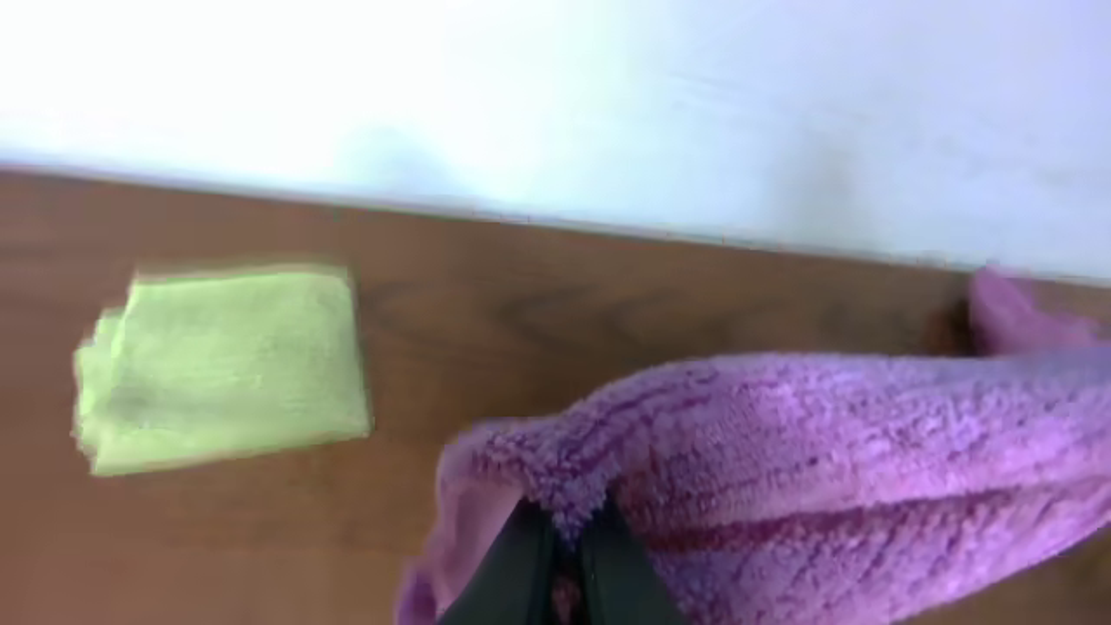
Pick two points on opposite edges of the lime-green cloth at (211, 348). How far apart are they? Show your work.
Real span ≈ 12.2 cm
Edge pixels: (201, 275), (227, 457)
Span in pixels = √((227 - 201)² + (457 - 275)²) = 184 px
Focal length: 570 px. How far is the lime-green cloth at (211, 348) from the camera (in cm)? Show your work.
Depth = focal length · real span / span in pixels = 570 · 12.2 / 184 = 37.8 cm
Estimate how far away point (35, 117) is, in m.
0.426
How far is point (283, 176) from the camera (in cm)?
48.7
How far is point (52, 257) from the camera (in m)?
0.391
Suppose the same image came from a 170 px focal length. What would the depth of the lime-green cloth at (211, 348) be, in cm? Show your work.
Depth = focal length · real span / span in pixels = 170 · 12.2 / 184 = 11.3 cm
